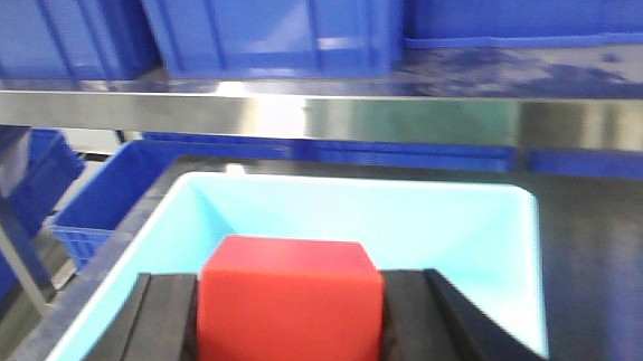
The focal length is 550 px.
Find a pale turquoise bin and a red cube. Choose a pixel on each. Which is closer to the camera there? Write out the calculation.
Pale turquoise bin: at (487, 233), depth ≈ 47.3 cm
Red cube: at (287, 345), depth ≈ 10.3 cm
Compare the depths: 10.3 < 47.3
Answer: red cube
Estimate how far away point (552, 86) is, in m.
0.572
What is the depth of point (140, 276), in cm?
10.9
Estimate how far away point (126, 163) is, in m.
1.289
